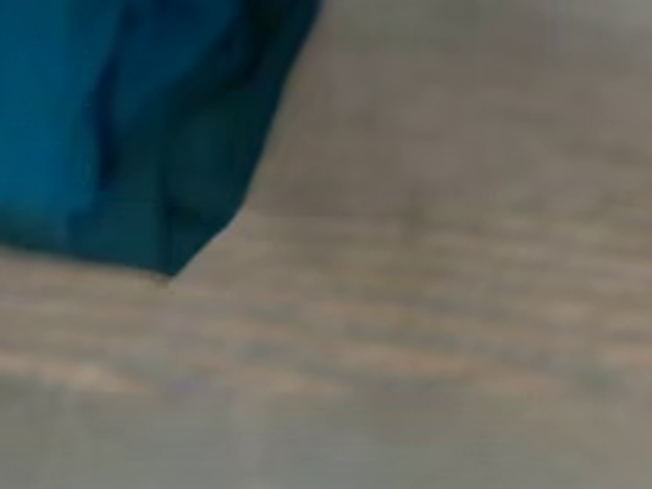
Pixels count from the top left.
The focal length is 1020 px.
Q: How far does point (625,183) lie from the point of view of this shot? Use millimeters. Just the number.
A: 418
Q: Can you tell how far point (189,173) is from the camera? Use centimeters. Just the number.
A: 39.6
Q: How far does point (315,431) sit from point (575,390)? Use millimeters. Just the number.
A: 104
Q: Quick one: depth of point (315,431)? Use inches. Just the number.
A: 15.5
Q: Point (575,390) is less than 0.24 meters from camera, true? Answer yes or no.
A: no
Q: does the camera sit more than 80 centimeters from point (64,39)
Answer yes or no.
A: no
